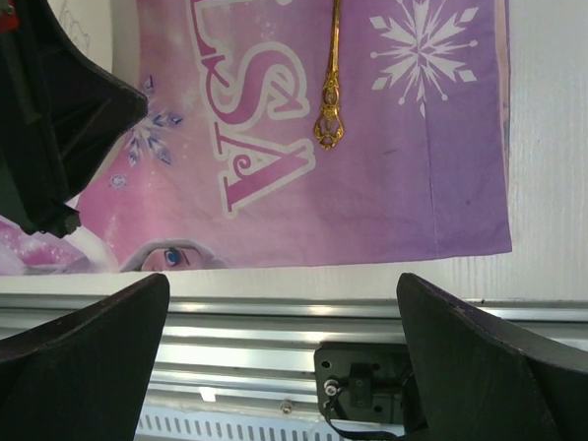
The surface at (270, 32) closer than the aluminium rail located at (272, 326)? yes
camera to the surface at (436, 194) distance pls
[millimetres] 260 mm
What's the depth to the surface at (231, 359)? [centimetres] 34 cm
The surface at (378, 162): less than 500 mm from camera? yes
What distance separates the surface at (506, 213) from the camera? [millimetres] 254 mm
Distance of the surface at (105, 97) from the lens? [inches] 7 in
